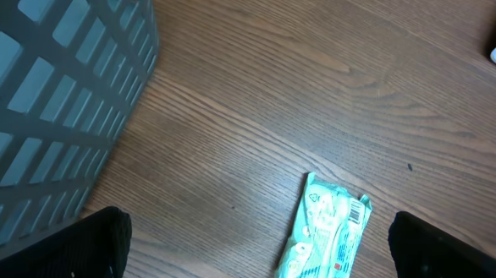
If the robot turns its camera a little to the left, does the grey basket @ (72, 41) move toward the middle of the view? yes
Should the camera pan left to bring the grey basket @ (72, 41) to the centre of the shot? yes
